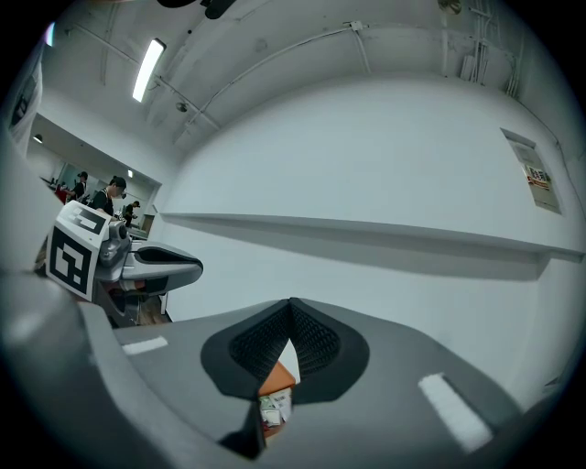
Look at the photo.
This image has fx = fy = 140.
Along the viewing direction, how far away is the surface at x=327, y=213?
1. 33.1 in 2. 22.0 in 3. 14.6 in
2. 22.0 in
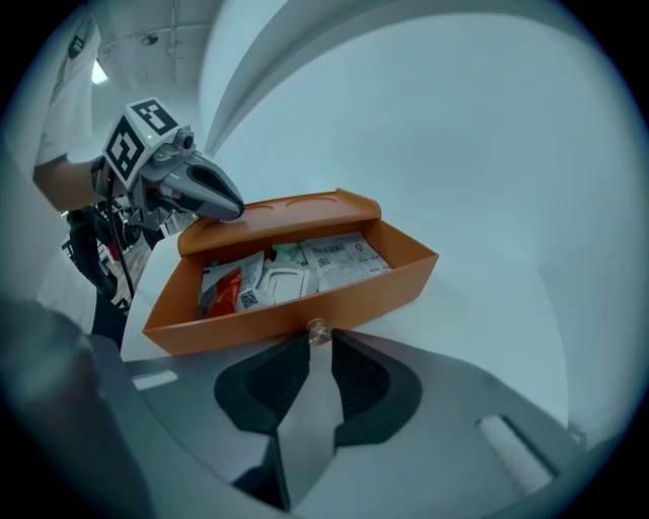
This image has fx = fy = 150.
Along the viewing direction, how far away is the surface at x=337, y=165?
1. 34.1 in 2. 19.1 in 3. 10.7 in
2. 19.1 in
